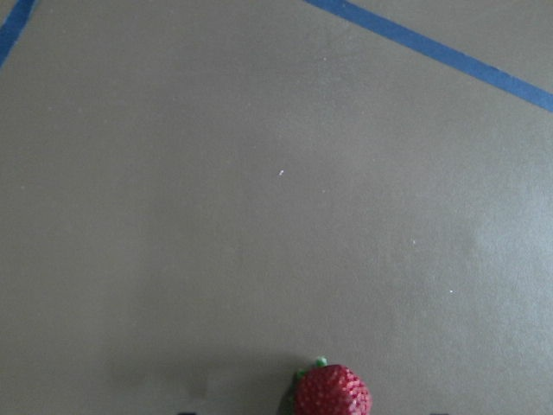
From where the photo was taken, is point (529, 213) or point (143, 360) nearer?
point (143, 360)

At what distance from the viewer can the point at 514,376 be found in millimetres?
194

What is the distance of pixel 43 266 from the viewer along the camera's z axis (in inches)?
6.68

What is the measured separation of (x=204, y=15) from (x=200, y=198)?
0.09 metres

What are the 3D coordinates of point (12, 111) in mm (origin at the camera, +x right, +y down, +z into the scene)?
(-118, -42, 177)

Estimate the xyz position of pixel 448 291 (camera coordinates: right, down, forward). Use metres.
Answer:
(0.084, 0.042, 0.195)

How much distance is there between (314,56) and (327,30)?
0.053ft

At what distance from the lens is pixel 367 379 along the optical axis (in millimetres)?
183

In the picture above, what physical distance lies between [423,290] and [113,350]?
144 millimetres

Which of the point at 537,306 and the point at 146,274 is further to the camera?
the point at 537,306

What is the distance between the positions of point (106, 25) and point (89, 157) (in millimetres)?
64

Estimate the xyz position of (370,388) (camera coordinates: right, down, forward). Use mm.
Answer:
(42, 83, 183)

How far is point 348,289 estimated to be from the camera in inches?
7.39

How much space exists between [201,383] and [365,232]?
10.0 cm

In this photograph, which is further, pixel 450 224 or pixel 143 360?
pixel 450 224

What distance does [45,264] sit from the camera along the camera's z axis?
170 millimetres

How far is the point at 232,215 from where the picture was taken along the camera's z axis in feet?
0.60

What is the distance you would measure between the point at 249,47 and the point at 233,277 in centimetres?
11.1

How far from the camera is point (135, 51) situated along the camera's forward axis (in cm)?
18.8

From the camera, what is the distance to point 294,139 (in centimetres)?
19.4

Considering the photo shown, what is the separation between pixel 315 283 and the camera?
0.19 meters
